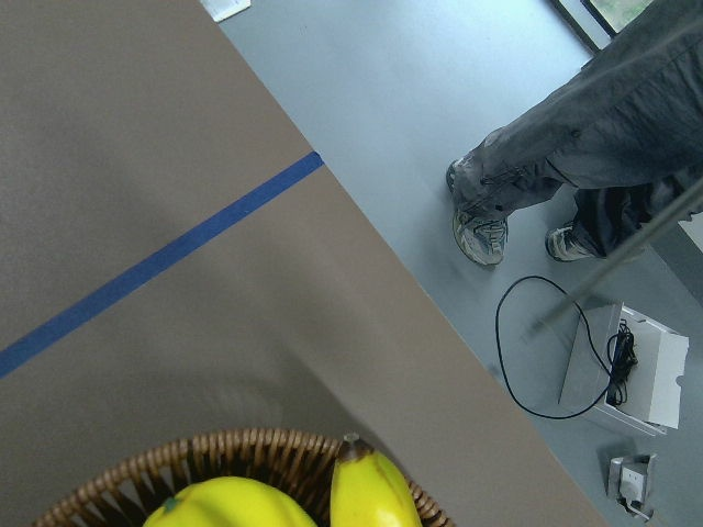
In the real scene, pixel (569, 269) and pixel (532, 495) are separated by 1198 mm, point to point.
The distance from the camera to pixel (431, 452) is 271 mm.
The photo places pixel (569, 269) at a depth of 1370 mm.
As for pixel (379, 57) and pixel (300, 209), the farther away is pixel (379, 57).
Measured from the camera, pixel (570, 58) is 1571 mm away.
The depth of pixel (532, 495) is 282 mm.
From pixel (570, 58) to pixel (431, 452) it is 1622 mm.
